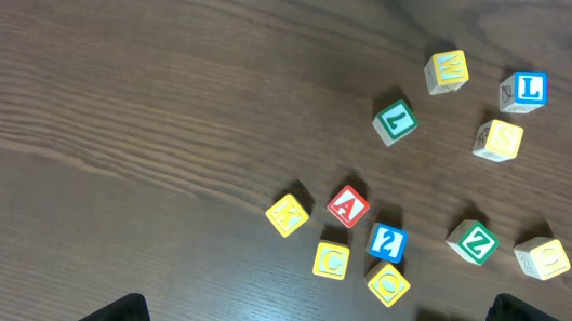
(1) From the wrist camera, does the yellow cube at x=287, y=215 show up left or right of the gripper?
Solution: Left.
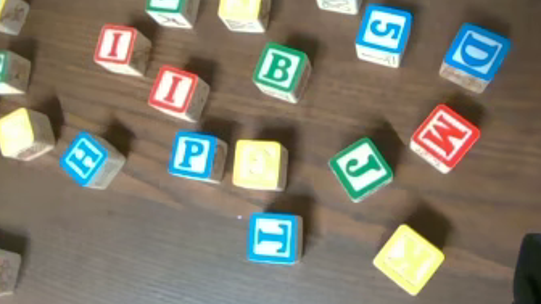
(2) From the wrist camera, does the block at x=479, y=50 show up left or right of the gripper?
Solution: Right.
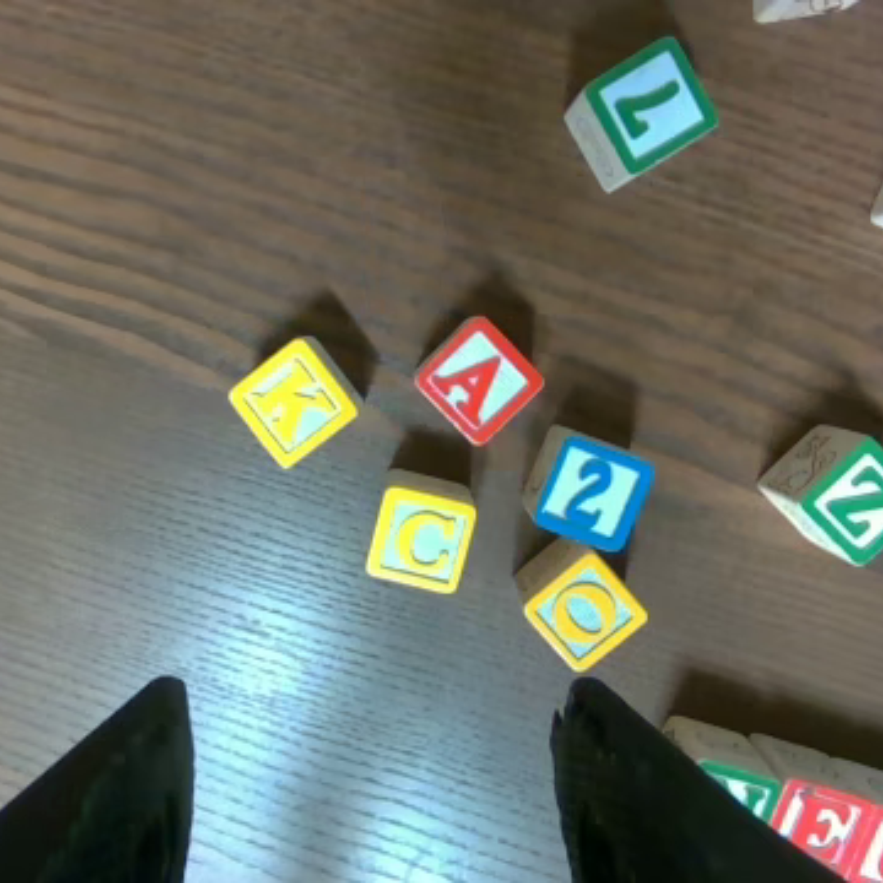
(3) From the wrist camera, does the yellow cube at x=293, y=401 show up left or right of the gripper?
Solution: Left.
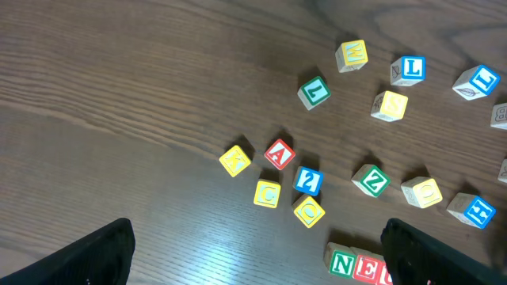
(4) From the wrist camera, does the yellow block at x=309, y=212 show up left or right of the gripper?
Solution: Right.
